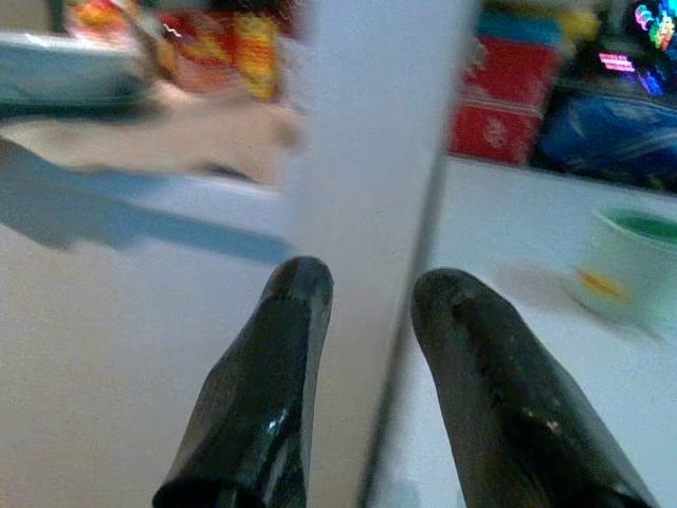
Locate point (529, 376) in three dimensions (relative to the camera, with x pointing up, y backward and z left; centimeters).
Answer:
(-1.8, -6.1, -2.7)

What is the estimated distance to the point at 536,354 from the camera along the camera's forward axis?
6.5cm

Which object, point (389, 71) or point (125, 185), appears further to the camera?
point (125, 185)

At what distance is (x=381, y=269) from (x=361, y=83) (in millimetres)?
120

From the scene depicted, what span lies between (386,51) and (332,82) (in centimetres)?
3.6

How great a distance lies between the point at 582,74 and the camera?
2.758 feet

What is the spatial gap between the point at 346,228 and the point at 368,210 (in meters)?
0.021

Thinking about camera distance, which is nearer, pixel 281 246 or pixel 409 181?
pixel 409 181

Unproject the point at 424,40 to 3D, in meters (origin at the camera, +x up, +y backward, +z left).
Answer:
(0.108, -0.222, -0.045)

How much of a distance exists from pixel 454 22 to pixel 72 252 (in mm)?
379

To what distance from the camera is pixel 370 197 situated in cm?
27.2

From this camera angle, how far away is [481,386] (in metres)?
0.063

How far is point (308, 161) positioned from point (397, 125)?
6.3 cm

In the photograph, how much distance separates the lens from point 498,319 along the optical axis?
0.072 metres

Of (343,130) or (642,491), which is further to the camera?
(343,130)

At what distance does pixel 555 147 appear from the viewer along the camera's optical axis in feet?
2.844

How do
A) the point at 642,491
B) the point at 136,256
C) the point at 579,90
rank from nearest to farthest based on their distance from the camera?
the point at 642,491
the point at 136,256
the point at 579,90

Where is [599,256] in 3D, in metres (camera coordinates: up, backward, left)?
(-0.007, -0.341, -0.210)

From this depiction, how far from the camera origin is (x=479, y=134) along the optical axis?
853mm

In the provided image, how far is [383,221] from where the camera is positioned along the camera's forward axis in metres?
0.276

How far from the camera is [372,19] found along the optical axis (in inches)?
8.89

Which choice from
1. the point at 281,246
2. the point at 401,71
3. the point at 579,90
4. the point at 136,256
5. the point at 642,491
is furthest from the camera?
the point at 579,90

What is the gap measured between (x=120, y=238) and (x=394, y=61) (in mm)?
278
